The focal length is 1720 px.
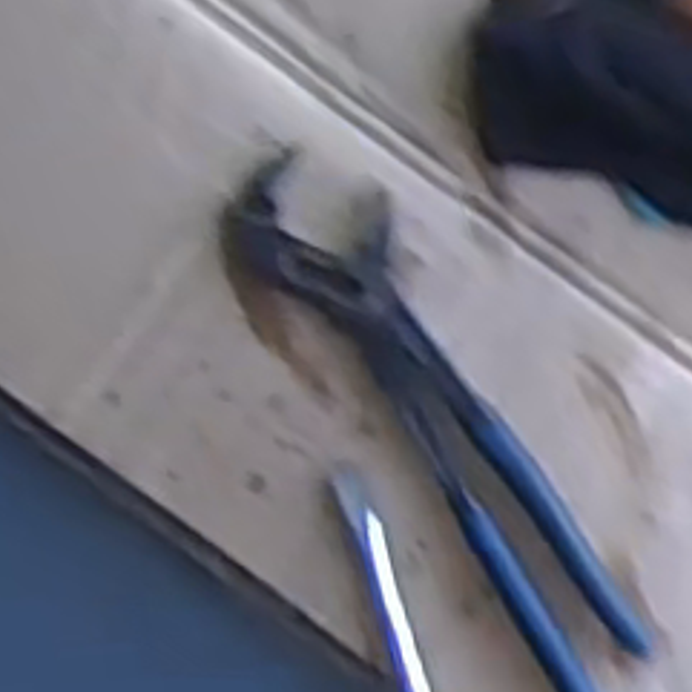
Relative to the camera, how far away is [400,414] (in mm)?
674

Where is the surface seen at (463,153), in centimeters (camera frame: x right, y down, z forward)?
(4.7, -7.7, 69.1)

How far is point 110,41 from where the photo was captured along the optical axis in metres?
0.711

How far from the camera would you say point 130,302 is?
706 mm

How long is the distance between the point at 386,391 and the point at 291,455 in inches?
1.95

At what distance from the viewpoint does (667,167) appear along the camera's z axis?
2.187 feet

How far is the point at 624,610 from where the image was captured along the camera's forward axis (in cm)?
66.2

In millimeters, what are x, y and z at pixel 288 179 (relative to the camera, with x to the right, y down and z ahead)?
(-22, -66, 690)

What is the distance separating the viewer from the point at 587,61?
653mm

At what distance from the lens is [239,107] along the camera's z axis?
702 mm

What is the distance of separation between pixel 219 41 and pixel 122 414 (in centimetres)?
15.6

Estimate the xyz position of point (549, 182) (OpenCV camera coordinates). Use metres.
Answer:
(0.081, -0.065, 0.684)

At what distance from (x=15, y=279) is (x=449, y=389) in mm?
184

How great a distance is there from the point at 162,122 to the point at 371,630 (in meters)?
0.221

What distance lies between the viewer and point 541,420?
67.1cm

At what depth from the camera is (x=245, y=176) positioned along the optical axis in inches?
27.24

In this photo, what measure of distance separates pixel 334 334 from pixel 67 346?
11.2cm

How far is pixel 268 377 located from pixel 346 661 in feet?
0.390
